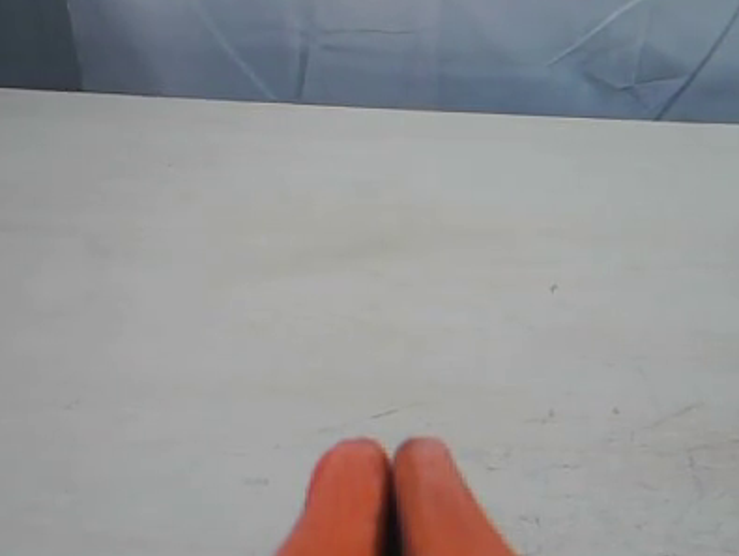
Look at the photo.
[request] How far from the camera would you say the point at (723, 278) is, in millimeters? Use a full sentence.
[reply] The range from the camera to the point at (723, 278) is 496mm.
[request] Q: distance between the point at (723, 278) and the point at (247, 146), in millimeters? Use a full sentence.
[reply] The real-world distance between the point at (723, 278) and the point at (247, 146) is approximately 316mm.
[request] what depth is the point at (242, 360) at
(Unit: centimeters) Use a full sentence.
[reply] The point at (242, 360) is at a depth of 42.7cm.
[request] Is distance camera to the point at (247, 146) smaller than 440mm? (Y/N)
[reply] N
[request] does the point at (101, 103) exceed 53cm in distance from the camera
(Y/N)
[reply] Y
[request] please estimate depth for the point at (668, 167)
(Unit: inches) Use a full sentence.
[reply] The distance from the camera to the point at (668, 167) is 24.1in.
